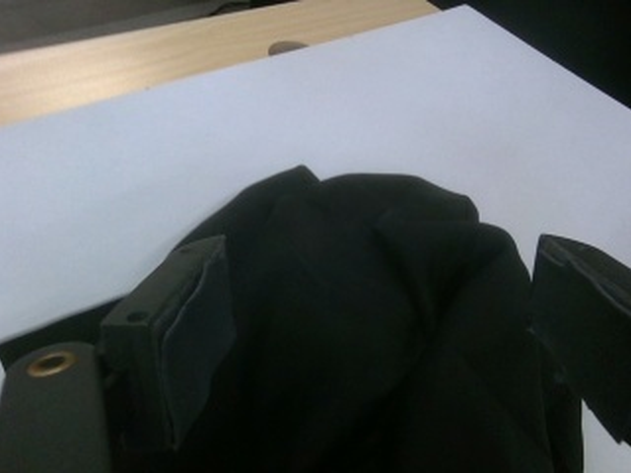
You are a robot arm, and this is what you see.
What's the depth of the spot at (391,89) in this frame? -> 36.2 centimetres.
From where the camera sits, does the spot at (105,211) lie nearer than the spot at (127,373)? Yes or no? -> No.
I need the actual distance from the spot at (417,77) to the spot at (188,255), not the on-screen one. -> 34.7 centimetres.
